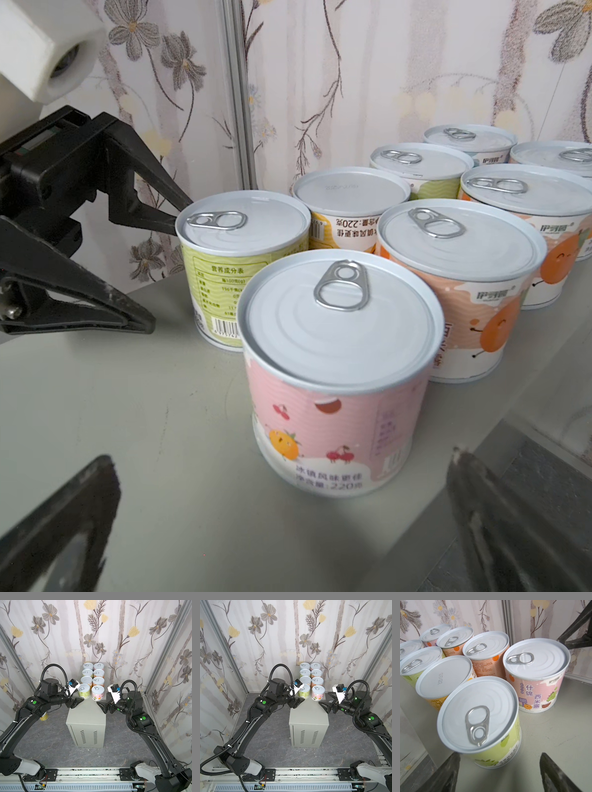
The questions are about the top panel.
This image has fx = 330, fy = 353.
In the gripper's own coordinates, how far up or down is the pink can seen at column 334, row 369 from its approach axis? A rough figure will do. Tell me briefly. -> Moving 17 mm up aligns it.
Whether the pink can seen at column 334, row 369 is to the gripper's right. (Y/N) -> Y
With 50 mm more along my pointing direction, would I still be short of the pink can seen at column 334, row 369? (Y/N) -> N
